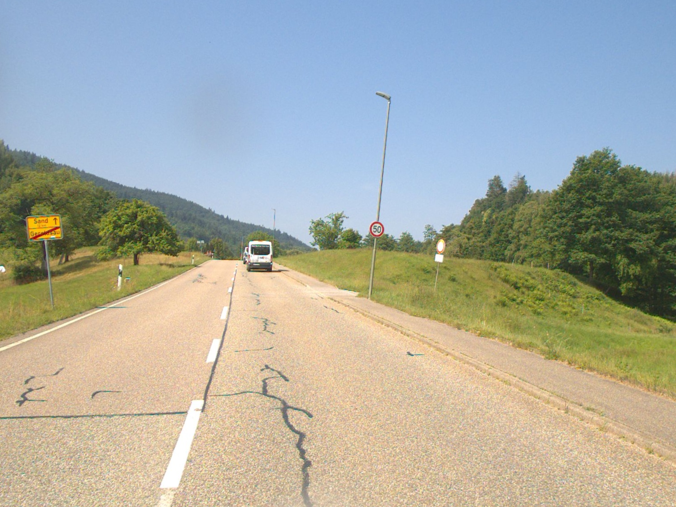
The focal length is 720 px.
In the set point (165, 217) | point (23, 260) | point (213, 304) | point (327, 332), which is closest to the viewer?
point (327, 332)

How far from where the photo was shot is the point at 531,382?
28.6 ft

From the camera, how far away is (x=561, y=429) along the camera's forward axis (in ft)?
21.8

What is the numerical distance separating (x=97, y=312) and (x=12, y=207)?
61817 mm

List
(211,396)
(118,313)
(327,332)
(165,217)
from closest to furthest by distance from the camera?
(211,396), (327,332), (118,313), (165,217)

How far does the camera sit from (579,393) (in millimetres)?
8014

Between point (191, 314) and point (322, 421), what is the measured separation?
496 inches

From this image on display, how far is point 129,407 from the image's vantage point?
24.6 feet

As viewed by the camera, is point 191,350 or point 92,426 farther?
point 191,350

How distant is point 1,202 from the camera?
7514cm

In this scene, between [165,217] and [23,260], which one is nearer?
[165,217]

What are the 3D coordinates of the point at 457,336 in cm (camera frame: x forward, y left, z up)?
(1407, -232, -154)

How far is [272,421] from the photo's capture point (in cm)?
693

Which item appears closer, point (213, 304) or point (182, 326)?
point (182, 326)

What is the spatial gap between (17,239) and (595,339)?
62444 millimetres

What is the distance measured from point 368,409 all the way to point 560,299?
70617 millimetres

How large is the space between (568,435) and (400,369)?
3.94m

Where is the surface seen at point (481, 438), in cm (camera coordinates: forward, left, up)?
(632, -125, -153)

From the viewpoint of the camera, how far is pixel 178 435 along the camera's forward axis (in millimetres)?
6381

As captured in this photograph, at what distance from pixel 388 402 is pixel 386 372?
2024 mm

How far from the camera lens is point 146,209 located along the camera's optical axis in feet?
223

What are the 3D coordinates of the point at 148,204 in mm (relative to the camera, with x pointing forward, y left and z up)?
(69340, 18084, 4445)

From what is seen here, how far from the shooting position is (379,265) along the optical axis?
2203 inches
